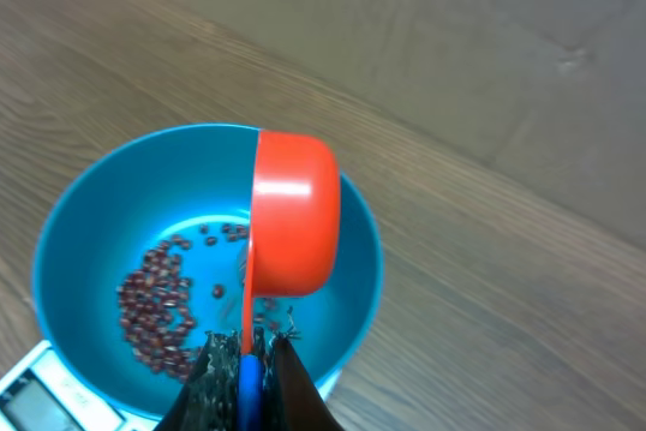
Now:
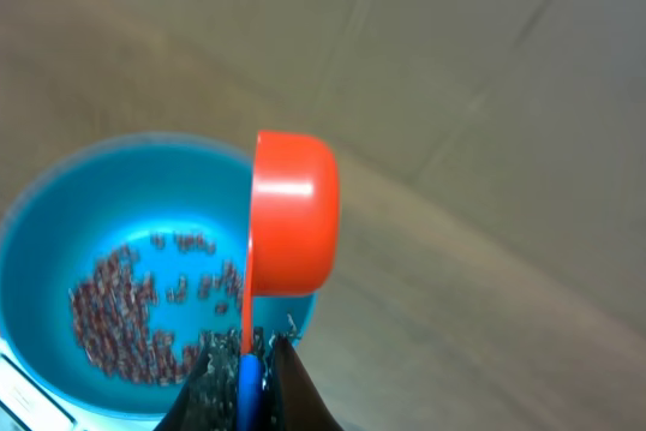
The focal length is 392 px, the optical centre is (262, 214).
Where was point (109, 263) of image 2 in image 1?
[157, 255]
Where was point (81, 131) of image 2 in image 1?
[133, 124]
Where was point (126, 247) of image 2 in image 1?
[174, 239]
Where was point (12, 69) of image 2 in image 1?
[70, 69]
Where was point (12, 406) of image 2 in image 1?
[64, 400]
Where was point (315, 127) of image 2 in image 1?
[376, 107]
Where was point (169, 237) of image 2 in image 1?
[218, 228]
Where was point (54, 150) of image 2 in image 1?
[108, 145]
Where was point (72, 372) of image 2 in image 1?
[116, 369]
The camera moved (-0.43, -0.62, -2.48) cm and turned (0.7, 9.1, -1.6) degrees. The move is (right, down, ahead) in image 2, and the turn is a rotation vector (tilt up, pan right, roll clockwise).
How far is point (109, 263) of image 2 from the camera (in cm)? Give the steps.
Same point in image 1: (157, 255)
Lens distortion: small
With the camera's turn undone = (157, 255) rotated by (-0.7, -9.1, 1.6) degrees = (85, 258)
Shift in x = 85 - 109 = -24 px
Pixels from centre = 85 - 262 = -177 px
Depth = (focal length * move right - pixels from centre * move ahead) / shift = (392 * (-0.43) - (-177) * (-2.48)) / (-24) = (-168.56 - 438.96) / (-24) = -607.52 / (-24) = 25.3 cm
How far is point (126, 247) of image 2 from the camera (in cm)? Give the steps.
Same point in image 1: (174, 239)
Lens distortion: small
With the camera's turn undone = (174, 239) rotated by (-0.7, -9.1, 1.6) degrees = (105, 242)
Shift in x = 105 - 126 = -21 px
Pixels from centre = 105 - 262 = -157 px
Depth = (focal length * move right - pixels from centre * move ahead) / shift = (392 * (-0.43) - (-157) * (-2.48)) / (-21) = (-168.56 - 389.36) / (-21) = -557.92 / (-21) = 26.6 cm
